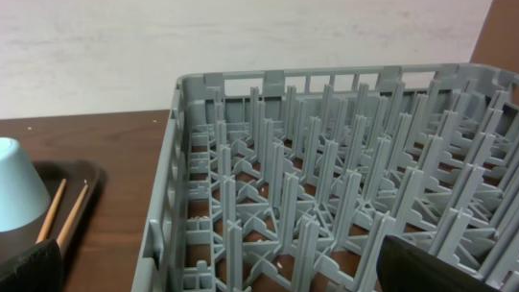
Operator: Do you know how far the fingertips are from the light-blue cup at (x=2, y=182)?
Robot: 0.309 m.
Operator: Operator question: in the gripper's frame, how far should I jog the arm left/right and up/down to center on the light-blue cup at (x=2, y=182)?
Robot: Left: 0.221 m and down: 0.088 m.
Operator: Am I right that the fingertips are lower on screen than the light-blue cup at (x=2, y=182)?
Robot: Yes.
